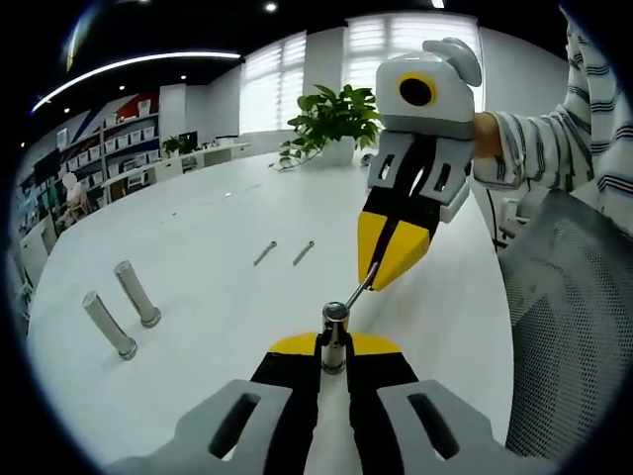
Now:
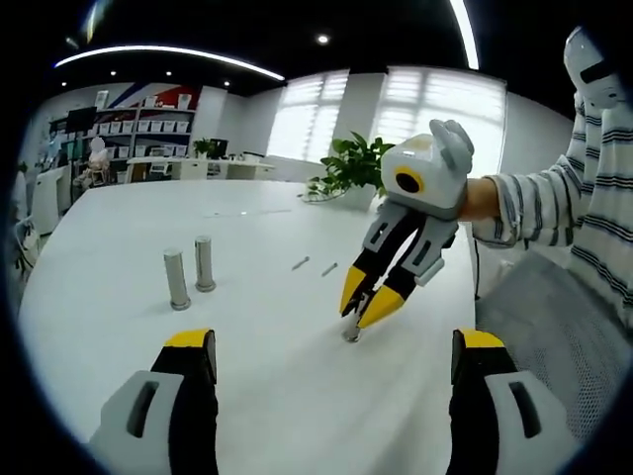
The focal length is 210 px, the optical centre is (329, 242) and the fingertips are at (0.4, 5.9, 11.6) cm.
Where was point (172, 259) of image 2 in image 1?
[91, 308]
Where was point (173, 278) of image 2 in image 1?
[104, 327]
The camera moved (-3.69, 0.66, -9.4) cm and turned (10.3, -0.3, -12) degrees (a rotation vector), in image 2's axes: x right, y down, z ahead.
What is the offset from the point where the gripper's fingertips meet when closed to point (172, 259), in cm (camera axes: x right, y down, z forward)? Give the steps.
Same point in image 1: (91, 308)
Lens distortion: too large to triangulate
Depth ≈ 15.7 cm
Right of the camera ≈ -14.9 cm
Down from the camera ≈ 1.7 cm
Offset = (right, down, depth) - fingertips = (-14.9, 1.7, 15.7) - (0.4, 5.9, 11.6) = (-15.3, -4.2, 4.1) cm
Would the fingertips close on that exact spot? no
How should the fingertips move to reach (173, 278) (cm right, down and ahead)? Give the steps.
Same point in image 1: (104, 327)
Lens distortion: too large to triangulate
Depth ≈ 16.3 cm
Right of the camera ≈ -15.5 cm
Down from the camera ≈ 3.6 cm
Offset = (right, down, depth) - fingertips = (-15.5, 3.6, 16.3) - (0.4, 5.9, 11.6) = (-15.9, -2.3, 4.7) cm
Would the fingertips close on that exact spot? no
